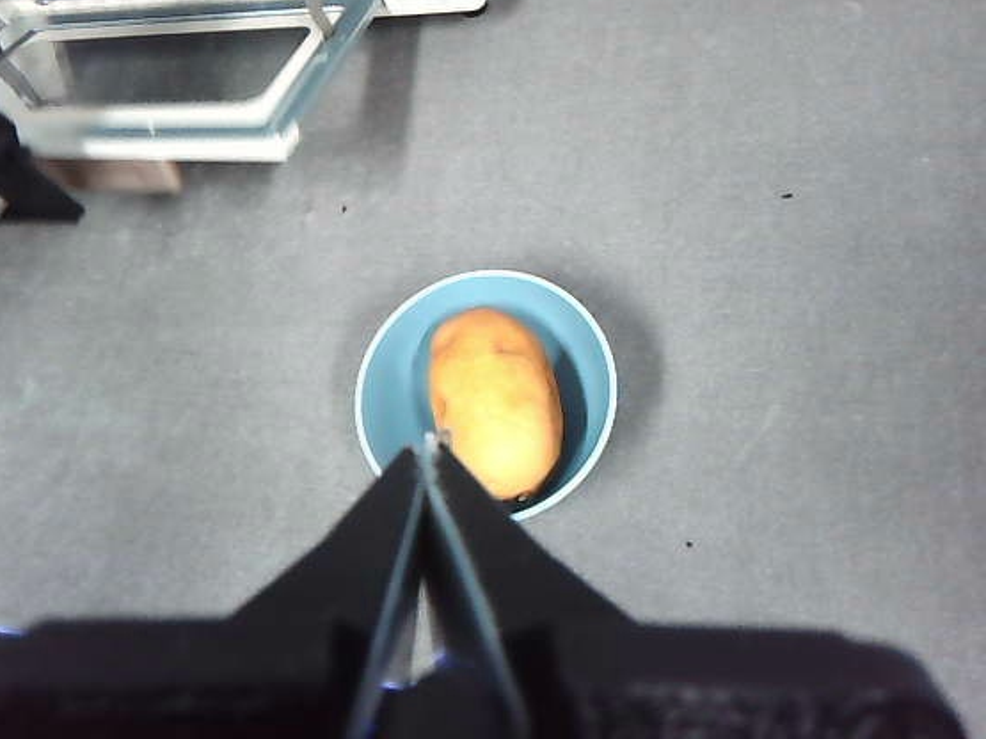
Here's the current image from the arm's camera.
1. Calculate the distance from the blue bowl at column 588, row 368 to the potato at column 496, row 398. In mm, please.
about 51 millimeters
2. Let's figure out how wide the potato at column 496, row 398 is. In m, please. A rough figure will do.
about 0.06 meters
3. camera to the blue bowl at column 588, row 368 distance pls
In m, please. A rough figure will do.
about 0.37 meters
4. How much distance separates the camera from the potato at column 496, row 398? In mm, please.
about 349 millimeters
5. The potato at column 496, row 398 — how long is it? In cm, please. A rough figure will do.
about 9 centimeters
